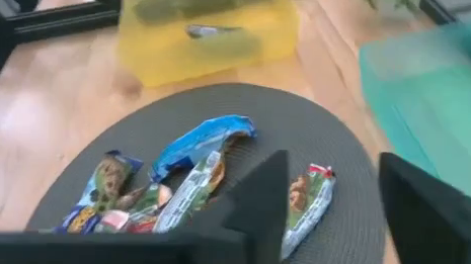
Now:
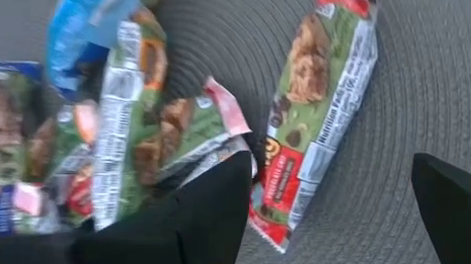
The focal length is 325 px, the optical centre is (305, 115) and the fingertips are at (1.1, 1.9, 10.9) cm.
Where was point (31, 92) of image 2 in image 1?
[129, 175]
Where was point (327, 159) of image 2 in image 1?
[294, 243]
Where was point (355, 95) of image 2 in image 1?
[316, 215]
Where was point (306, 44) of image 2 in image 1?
[298, 186]
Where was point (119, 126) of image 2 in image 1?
[190, 195]
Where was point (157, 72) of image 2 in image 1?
[217, 178]
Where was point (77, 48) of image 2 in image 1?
[180, 156]
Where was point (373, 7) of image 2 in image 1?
[333, 177]
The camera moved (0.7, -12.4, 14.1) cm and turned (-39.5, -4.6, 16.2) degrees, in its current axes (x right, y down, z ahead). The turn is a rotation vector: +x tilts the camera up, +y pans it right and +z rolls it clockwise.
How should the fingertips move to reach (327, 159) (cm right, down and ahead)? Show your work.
In image 1: (294, 243)
Lens distortion: small
Without the rotation = (294, 243) rotated by (39.5, 4.6, -16.2) degrees = (324, 6)
Shift in y = 6 - 159 = -153 px
Pixels from centre = 6 - 115 = -109 px
Depth = (focal length * move down - pixels from centre * move ahead) / shift = (325 * (-12.4) - (-109) * 14.1) / (-153) = (-4030 - (-1536.9)) / (-153) = -2493.1 / (-153) = 16.3 cm
Right of the camera = (x - centre x) * depth / focal length = (327 - 305) * 16.3 / 325 = 1.1 cm
Down from the camera = (y - centre y) * depth / focal length = (159 - 115) * 16.3 / 325 = 2.2 cm
Offset = (right, down, depth) - fingertips = (1.1, 2.2, 16.3) - (1.1, 1.9, 10.9) = (0.0, 0.3, 5.4) cm
Between the fingers? no
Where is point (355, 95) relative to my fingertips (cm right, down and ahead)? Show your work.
In image 1: (316, 215)
Lens distortion: small
Without the rotation = (316, 215) rotated by (39.5, 4.6, -16.2) degrees = (339, -28)
Shift in y = -28 - 95 = -123 px
Pixels from centre = -28 - 115 = -143 px
Depth = (focal length * move down - pixels from centre * move ahead) / shift = (325 * (-12.4) - (-143) * 14.1) / (-123) = (-4030 - (-2016.3)) / (-123) = -2013.7 / (-123) = 16.4 cm
Right of the camera = (x - centre x) * depth / focal length = (355 - 305) * 16.4 / 325 = 2.5 cm
Down from the camera = (y - centre y) * depth / focal length = (95 - 115) * 16.4 / 325 = -1.0 cm
Offset = (right, down, depth) - fingertips = (2.5, -1.0, 16.4) - (1.1, 1.9, 10.9) = (1.4, -2.9, 5.5) cm
Between the fingers? no
